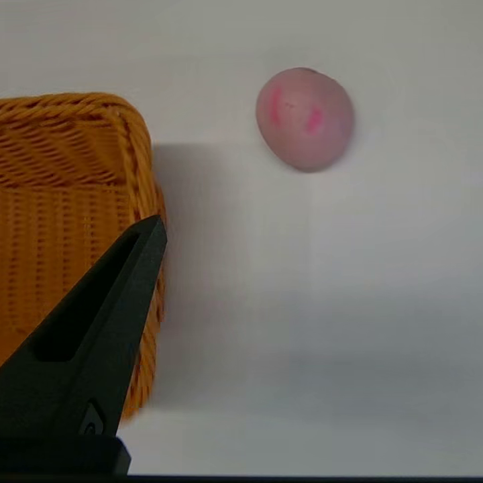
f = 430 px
the peach near (x=305, y=119) breadth: 73 mm.
camera depth of the peach near (x=305, y=119): 286 mm.
